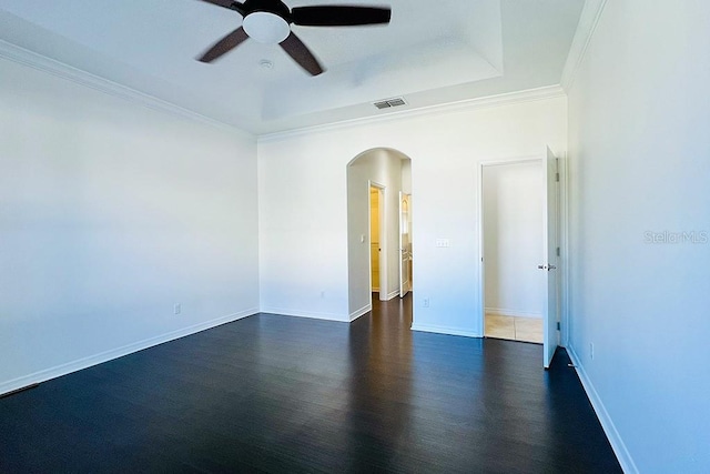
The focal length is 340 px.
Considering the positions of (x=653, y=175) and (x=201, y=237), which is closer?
(x=653, y=175)

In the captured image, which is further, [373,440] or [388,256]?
[388,256]

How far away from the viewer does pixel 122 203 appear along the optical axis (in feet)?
11.9

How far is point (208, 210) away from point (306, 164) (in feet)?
5.12

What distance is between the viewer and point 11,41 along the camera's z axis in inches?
108

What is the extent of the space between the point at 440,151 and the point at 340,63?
1.60 meters

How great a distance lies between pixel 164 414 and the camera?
2418 millimetres

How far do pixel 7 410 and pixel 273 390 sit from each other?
193 cm

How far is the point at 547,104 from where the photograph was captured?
377cm

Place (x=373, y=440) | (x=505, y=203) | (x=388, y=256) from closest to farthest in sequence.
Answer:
(x=373, y=440) < (x=505, y=203) < (x=388, y=256)

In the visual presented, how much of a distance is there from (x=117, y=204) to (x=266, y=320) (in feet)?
7.97

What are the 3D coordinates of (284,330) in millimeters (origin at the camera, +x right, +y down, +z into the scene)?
(-930, 1230, 4453)

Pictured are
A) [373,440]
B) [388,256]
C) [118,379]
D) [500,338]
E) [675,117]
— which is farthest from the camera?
[388,256]

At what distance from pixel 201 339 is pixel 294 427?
2415 mm

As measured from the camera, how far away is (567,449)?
1973mm

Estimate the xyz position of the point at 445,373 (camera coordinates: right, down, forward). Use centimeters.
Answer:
(82, 123, 305)

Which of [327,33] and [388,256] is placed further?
[388,256]

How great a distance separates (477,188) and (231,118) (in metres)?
3.40

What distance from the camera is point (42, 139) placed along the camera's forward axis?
3.02m

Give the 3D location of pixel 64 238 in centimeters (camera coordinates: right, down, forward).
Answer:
(-272, 1, 316)

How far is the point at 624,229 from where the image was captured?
1851mm

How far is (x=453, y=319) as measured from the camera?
423 cm

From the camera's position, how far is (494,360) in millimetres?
3338
